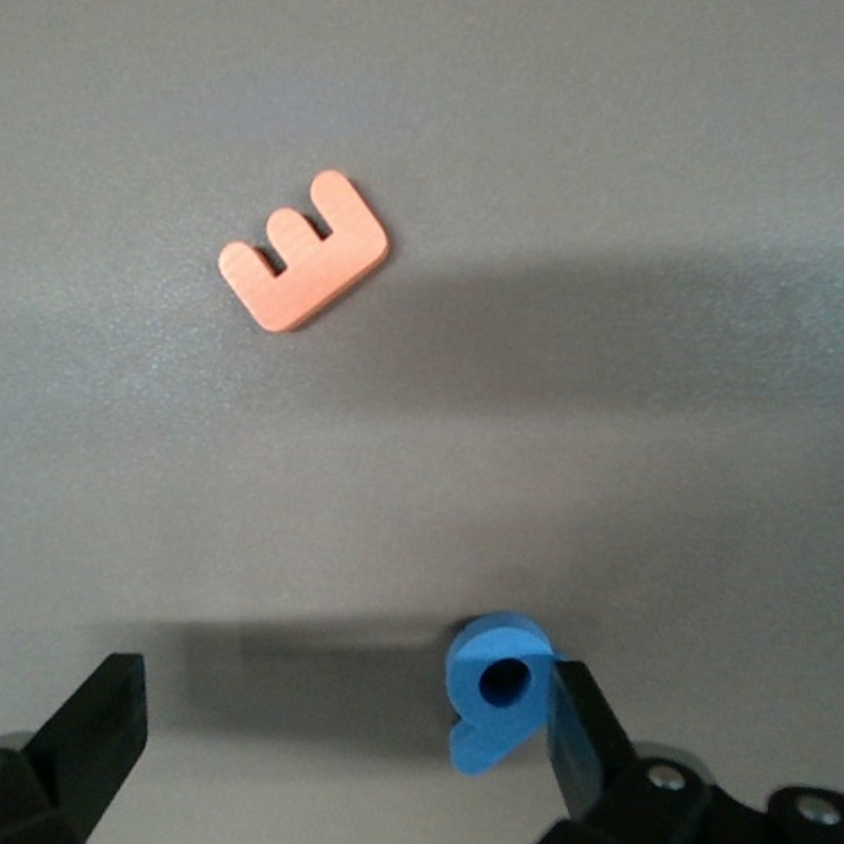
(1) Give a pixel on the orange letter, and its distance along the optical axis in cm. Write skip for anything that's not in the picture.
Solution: (306, 260), 13.8 centimetres
